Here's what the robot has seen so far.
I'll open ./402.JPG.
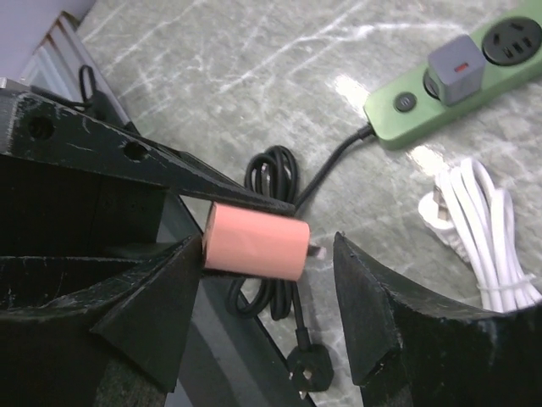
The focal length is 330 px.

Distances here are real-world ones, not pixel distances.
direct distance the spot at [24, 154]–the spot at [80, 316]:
74 mm.
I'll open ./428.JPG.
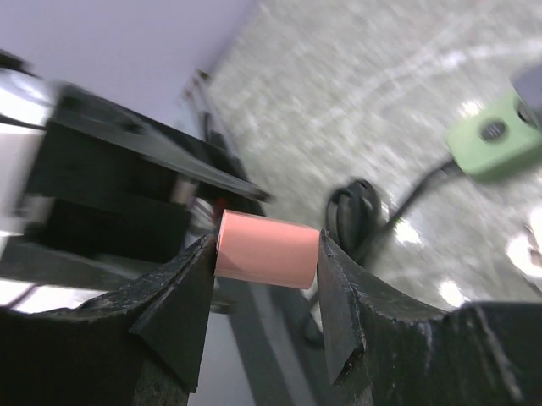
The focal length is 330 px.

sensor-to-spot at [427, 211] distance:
286 mm.
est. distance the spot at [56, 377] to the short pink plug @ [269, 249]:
93 mm.
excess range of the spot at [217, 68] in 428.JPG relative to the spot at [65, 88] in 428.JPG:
470 mm.
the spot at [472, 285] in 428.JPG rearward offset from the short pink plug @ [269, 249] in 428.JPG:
113 mm.
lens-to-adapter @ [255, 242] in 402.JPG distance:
138 mm.
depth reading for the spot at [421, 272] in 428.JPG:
278 mm.
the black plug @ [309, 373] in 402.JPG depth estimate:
272 mm.
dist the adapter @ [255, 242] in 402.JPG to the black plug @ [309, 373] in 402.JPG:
186 mm.
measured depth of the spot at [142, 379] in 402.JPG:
89 mm.
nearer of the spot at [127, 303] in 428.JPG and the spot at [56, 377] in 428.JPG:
The spot at [56, 377] in 428.JPG.
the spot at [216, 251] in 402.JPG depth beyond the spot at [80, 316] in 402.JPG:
73 mm.
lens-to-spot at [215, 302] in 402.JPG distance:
348 mm.
